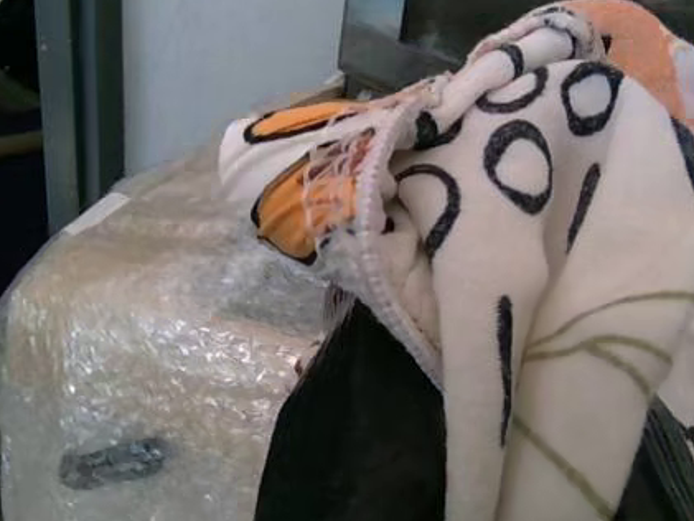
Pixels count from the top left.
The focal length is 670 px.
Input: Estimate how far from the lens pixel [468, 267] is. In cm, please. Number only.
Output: 6.0
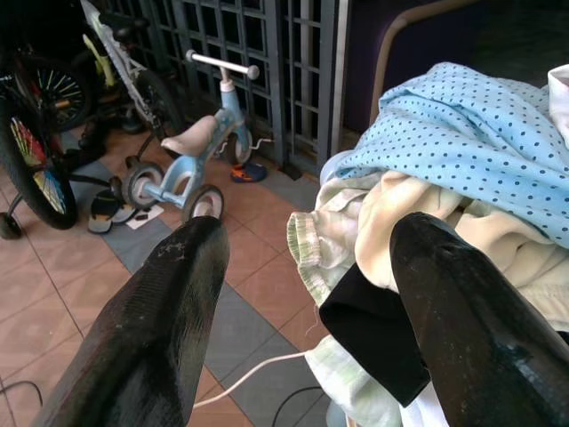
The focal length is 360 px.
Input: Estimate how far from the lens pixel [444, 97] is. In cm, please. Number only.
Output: 24.9
